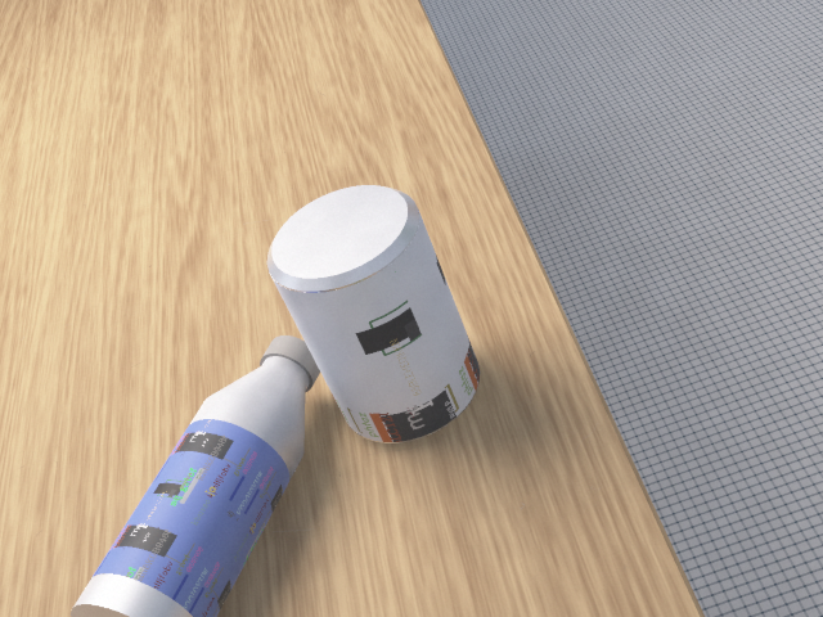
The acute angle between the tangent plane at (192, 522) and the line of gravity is 53°.
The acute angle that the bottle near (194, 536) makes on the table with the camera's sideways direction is 68°.
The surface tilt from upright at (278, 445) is 17°.
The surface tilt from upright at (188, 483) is 75°.
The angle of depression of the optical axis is 38°.
